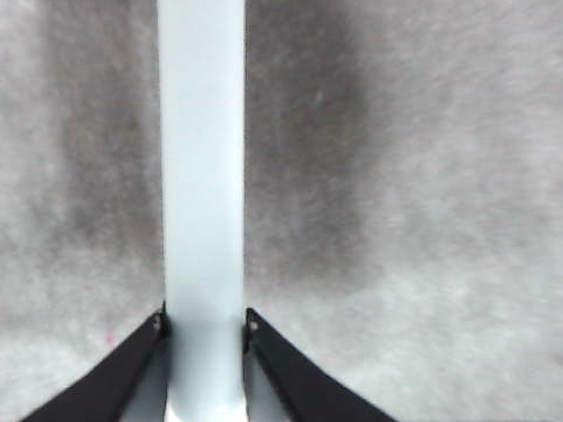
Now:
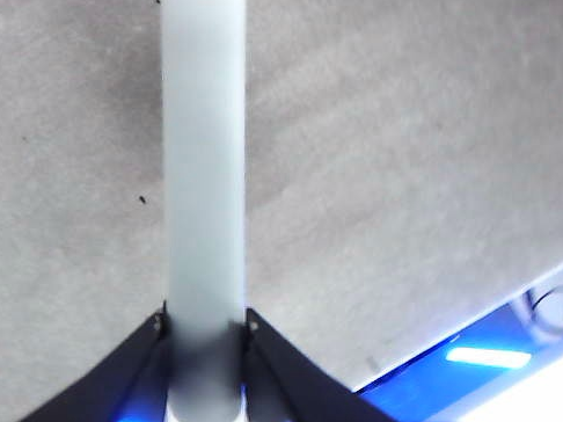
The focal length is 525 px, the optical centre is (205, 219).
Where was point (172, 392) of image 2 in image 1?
moved
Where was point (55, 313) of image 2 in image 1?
out of view
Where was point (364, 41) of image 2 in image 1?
[481, 155]
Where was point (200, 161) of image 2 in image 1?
moved
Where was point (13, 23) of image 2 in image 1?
out of view
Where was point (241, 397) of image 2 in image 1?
moved
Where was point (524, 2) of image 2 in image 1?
out of view
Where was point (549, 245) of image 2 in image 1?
out of view
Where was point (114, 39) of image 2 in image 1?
out of view
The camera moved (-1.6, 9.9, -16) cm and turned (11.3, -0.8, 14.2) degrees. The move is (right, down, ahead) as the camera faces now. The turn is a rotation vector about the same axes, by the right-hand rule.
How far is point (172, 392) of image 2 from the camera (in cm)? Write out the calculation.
In image 1: it moved, so can't triangulate
Depth ≈ 12.0 cm
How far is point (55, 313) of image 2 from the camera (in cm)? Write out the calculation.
In image 1: out of view, so can't triangulate
Depth ≈ 29.8 cm
